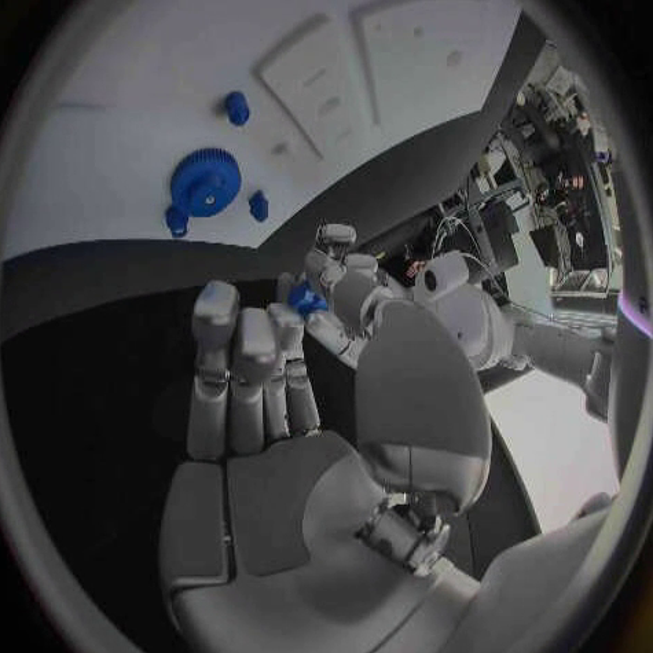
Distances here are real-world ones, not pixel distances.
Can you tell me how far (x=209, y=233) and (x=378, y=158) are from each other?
23.4cm

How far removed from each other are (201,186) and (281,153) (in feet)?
0.25

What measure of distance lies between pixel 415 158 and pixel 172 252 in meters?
0.37

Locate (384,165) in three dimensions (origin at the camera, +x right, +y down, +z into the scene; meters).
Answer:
(0.087, -0.190, 0.228)

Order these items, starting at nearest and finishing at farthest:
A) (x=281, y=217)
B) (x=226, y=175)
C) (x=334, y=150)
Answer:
(x=226, y=175) < (x=334, y=150) < (x=281, y=217)

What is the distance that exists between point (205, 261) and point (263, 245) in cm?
10.6

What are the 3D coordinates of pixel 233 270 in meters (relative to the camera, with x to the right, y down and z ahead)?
(-0.192, -0.093, 0.345)

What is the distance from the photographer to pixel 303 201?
0.779 ft

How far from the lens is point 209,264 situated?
0.27 m

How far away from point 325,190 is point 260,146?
0.432 ft

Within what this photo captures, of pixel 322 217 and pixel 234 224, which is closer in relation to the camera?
pixel 234 224

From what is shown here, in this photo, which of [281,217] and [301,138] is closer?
[301,138]

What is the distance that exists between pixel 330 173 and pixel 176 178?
0.17 m

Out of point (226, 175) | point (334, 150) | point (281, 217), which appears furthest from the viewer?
point (281, 217)

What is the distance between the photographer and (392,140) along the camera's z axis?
6.95 inches

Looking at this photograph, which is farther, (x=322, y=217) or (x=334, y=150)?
(x=322, y=217)

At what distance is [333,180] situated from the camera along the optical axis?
0.22 metres

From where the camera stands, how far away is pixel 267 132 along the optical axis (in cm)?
11.4

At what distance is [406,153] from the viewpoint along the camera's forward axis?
0.21 m

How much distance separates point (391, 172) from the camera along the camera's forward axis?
25.2cm

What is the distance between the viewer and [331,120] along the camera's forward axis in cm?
12.1

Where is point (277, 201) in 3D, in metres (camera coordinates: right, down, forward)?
(-0.062, -0.127, 0.209)

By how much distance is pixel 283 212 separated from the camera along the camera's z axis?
24.0 centimetres
